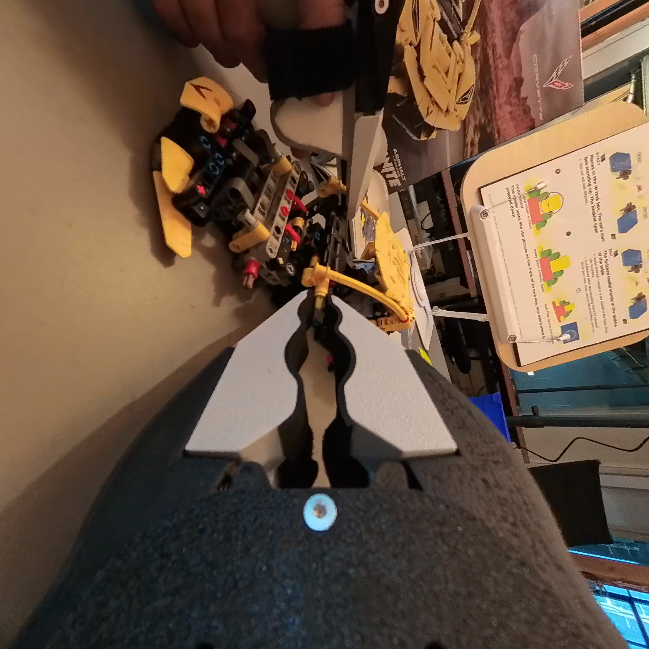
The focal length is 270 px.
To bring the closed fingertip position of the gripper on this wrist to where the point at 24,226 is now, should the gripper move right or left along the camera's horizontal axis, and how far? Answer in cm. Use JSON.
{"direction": "left", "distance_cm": 9.1}

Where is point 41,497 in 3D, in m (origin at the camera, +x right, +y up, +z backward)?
(-0.078, -0.048, -0.075)

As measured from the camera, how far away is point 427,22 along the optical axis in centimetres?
34.1

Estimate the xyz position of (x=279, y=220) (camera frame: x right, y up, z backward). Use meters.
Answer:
(-0.025, 0.058, -0.150)

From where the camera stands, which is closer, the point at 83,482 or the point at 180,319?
the point at 83,482

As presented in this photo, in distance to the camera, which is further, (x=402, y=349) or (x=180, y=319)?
(x=180, y=319)

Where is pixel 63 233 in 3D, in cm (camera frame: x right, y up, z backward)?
(-8.7, 3.0, -9.1)

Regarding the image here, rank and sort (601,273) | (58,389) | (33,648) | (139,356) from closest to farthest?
1. (33,648)
2. (58,389)
3. (139,356)
4. (601,273)

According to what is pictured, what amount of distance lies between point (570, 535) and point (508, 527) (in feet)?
5.517

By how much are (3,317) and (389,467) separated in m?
0.110

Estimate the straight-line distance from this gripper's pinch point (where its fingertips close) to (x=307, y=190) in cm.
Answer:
8.6

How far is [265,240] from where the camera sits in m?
0.141

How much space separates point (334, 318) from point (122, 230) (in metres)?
0.092

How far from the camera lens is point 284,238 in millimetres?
153

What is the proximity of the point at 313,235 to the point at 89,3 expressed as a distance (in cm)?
13.2

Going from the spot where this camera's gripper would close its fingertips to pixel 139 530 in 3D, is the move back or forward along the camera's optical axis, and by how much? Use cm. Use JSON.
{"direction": "back", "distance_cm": 10.2}

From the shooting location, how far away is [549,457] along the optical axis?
388.5 centimetres

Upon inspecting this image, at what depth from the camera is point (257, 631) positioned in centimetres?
3.8

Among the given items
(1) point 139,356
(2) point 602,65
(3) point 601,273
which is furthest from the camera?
(2) point 602,65

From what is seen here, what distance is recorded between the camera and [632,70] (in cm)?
261.7

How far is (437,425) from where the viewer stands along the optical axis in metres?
0.069

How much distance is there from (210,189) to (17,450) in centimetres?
11.0

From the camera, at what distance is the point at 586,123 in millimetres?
355

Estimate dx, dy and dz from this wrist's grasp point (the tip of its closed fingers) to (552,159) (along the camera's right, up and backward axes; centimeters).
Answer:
(30.9, 20.9, -21.6)

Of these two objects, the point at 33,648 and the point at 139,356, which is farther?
the point at 139,356

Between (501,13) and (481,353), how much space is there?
211.9cm

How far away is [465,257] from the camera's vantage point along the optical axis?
1516 mm
